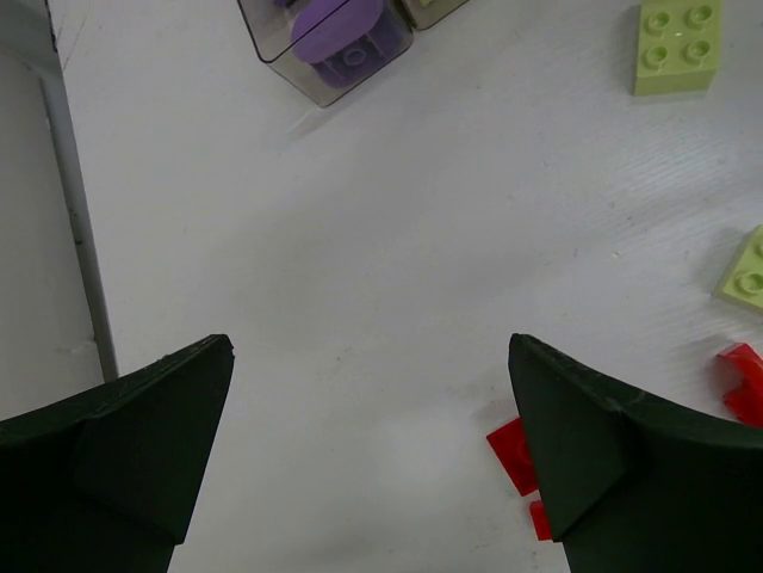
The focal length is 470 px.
Vertical direction of the small pale yellow-green plastic brick at pixel <740, 287> from the yellow-green lego at pixel <680, 30> in the frame: down
Direction to move the gripper sideways, away from the small pale yellow-green plastic brick at pixel <740, 287>: left.
Horizontal direction the yellow-green lego at pixel <680, 30> must be moved in the image to align with the gripper: left.
